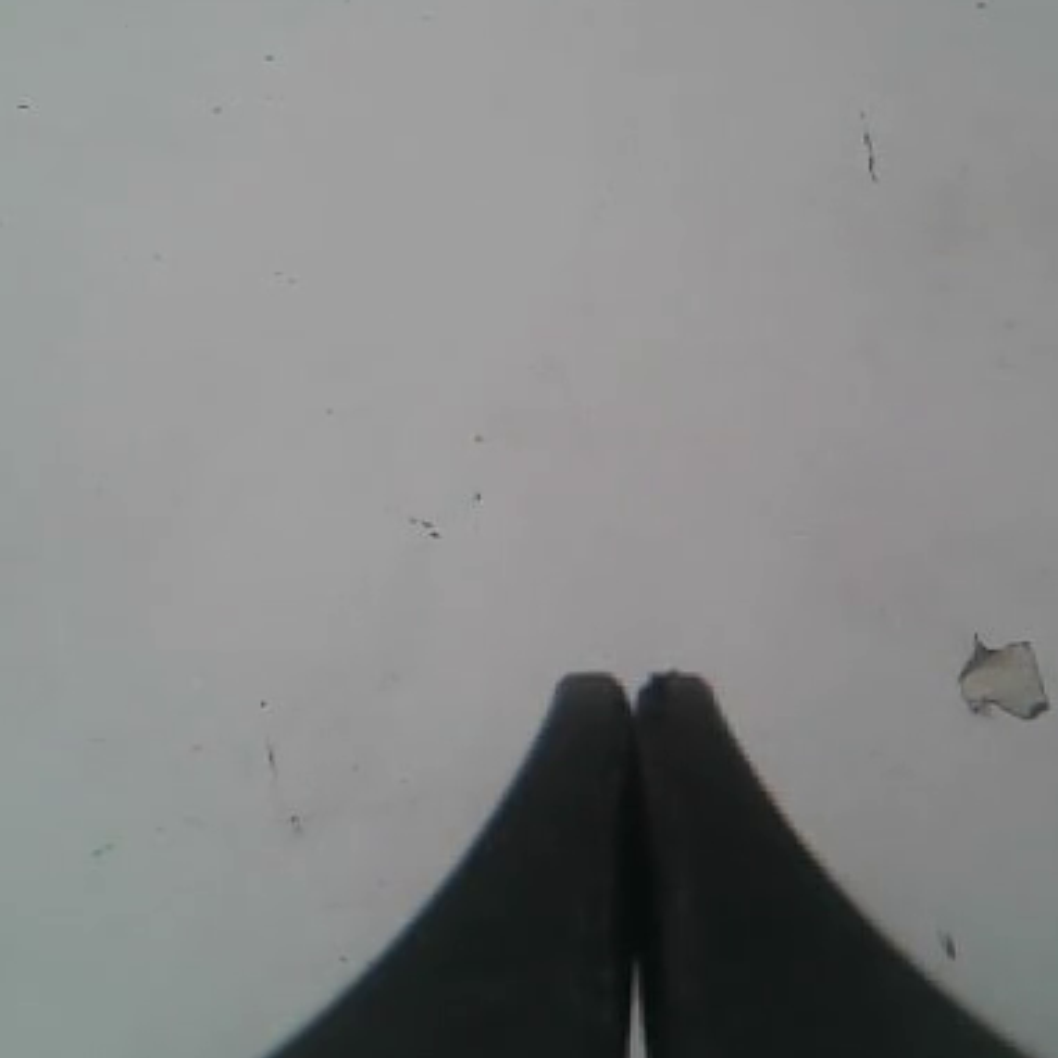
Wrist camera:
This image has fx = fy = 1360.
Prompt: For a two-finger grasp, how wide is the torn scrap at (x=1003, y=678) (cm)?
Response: 2cm.

